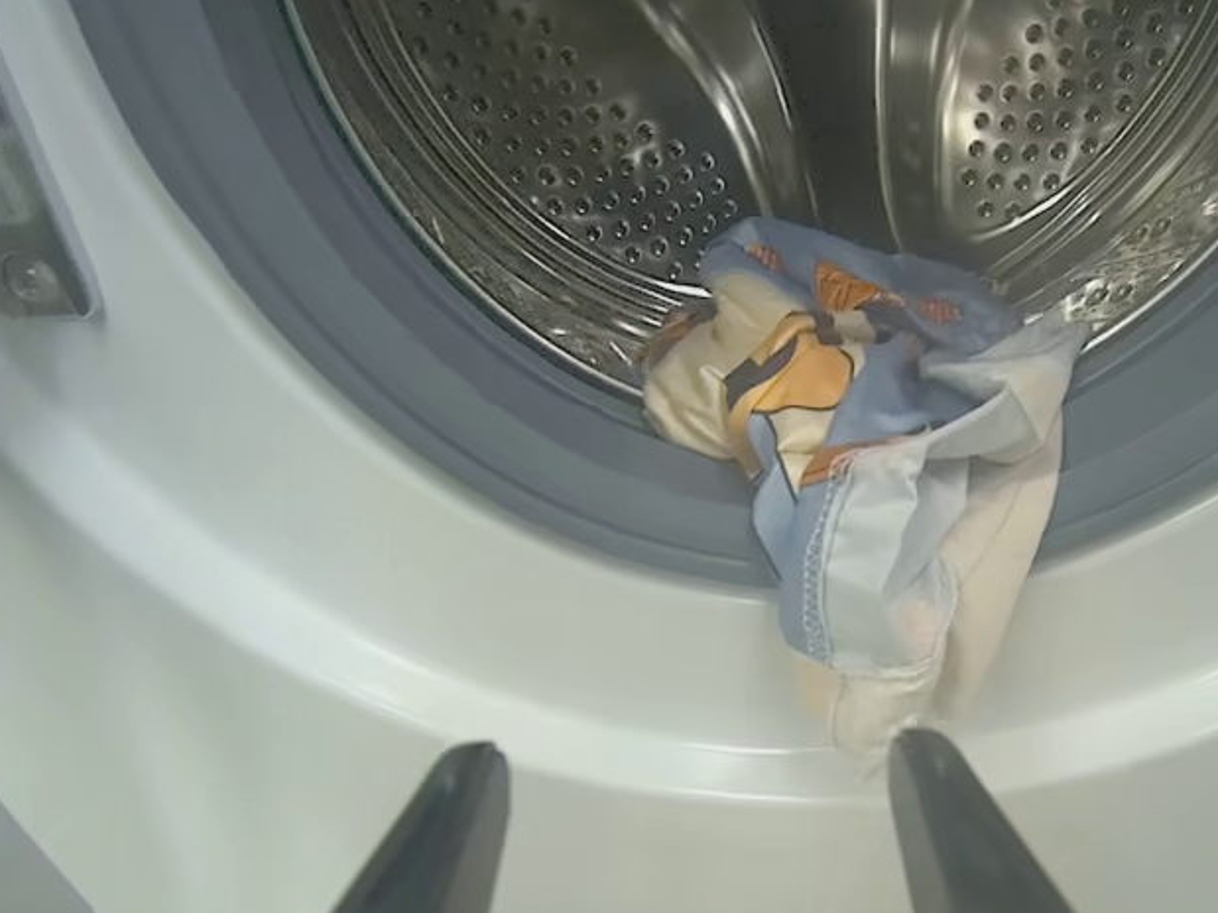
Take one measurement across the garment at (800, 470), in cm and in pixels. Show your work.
Actual span: about 13.1 cm
Edge pixels: (647, 413), (1032, 558)
Apparent span = sqrt((1032 - 647)^2 + (558 - 413)^2) = 411 px
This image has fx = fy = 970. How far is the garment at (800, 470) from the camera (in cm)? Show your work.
Depth = focal length * actual span / apparent span = 970 * 13.1 / 411 = 30.9 cm
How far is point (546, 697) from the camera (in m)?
0.323
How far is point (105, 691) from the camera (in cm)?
29.4
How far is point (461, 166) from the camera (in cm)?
56.2
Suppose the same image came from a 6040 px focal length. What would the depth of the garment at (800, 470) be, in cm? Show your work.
Depth = focal length * actual span / apparent span = 6040 * 13.1 / 411 = 192.5 cm
